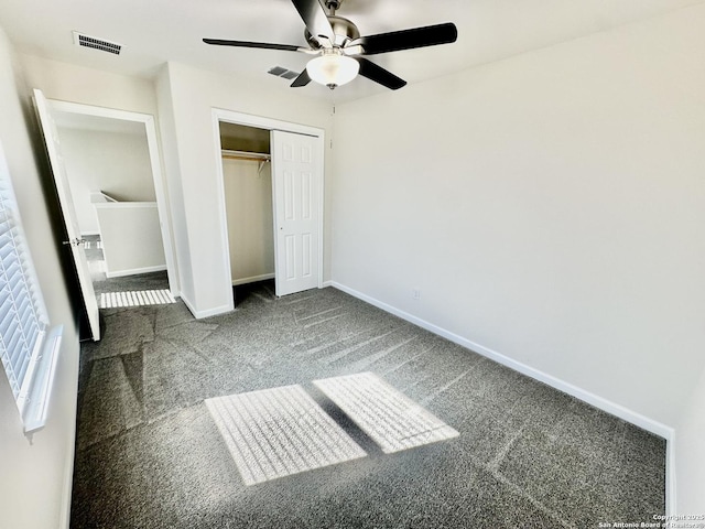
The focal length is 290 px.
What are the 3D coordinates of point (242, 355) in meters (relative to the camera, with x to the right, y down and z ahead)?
(-0.96, 0.80, 2.51)

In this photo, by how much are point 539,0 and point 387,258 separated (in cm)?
236

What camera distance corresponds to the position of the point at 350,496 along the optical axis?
1414 millimetres

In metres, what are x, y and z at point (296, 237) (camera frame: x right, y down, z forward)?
(-0.74, -0.36, 3.80)

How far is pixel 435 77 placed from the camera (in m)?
2.58

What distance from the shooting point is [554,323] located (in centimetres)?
219

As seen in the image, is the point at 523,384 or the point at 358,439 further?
the point at 523,384

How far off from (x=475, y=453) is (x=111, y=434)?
214 centimetres

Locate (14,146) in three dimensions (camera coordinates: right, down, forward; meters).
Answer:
(-2.07, -0.72, 1.75)

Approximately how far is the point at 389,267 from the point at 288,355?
1.52 m

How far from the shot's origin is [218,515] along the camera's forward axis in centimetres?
131

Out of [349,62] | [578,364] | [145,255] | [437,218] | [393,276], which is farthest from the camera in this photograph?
[145,255]

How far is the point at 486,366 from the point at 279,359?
1.79 metres

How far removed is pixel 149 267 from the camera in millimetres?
4551

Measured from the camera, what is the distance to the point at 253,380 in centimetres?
220

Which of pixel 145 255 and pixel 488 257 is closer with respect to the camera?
pixel 488 257

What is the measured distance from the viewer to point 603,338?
6.49 ft

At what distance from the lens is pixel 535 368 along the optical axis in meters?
2.33

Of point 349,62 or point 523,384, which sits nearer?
point 349,62

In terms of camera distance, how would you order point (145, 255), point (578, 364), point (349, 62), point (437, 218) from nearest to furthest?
point (349, 62) → point (578, 364) → point (437, 218) → point (145, 255)

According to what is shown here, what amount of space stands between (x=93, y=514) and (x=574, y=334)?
2.98 metres

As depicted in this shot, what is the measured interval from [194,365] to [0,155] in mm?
1716

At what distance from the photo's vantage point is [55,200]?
9.24 ft
